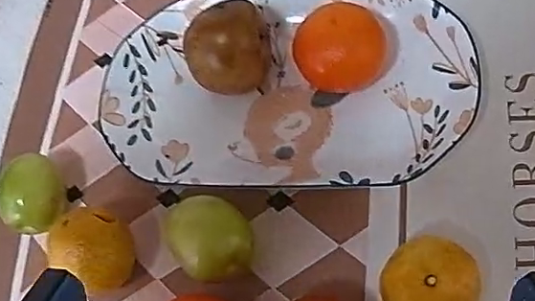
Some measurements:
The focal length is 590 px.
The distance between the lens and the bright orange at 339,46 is 0.38 m.
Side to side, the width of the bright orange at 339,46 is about 0.06 m.
